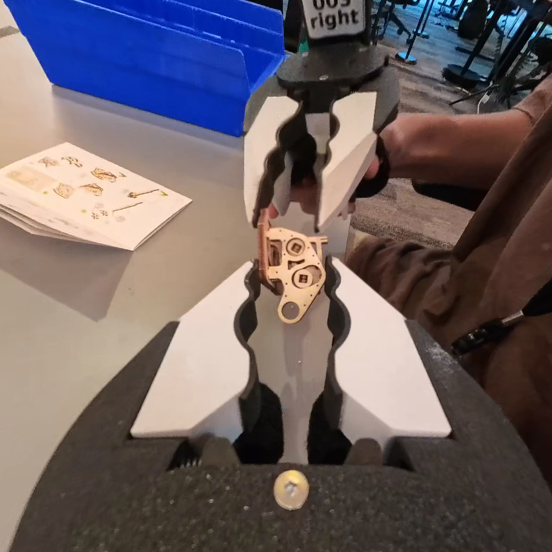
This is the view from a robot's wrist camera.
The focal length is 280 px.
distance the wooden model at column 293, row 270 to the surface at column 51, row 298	0.208 metres
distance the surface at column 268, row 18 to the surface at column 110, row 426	0.588 metres
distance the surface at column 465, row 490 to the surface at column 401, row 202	1.659 metres
